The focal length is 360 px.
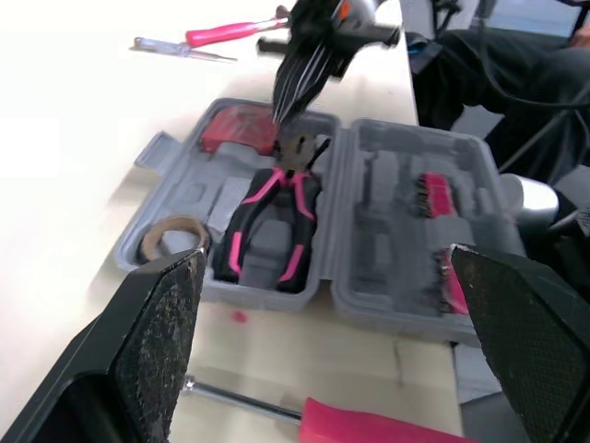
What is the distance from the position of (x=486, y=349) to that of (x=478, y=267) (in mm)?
19

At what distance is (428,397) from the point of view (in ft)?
0.596

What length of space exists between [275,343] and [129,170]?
7.15 inches

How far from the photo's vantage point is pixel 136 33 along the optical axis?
1.552 feet

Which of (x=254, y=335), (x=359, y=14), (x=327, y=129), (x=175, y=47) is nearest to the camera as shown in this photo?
(x=254, y=335)

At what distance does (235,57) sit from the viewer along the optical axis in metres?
0.440

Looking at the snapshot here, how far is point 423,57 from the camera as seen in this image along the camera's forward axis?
989 millimetres

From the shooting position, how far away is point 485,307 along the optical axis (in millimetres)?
86

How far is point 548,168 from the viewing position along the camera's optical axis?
770 mm

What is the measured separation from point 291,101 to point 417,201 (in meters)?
0.115

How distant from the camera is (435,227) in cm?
24.1

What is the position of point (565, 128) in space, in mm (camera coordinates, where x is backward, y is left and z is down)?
(-729, -541, -186)

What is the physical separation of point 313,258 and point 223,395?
0.287ft

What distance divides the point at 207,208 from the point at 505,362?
0.669 feet

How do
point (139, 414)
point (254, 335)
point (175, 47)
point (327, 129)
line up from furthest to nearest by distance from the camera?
point (175, 47), point (327, 129), point (254, 335), point (139, 414)

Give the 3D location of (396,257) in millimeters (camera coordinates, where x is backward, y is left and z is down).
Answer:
(-231, -63, 23)

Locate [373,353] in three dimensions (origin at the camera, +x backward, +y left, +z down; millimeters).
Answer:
(-195, -41, 71)

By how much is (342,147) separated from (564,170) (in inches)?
28.29

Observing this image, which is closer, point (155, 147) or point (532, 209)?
point (155, 147)

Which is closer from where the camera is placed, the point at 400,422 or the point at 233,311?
the point at 400,422

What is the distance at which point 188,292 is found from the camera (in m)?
0.088

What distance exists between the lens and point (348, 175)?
0.899ft

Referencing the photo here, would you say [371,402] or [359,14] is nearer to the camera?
[371,402]
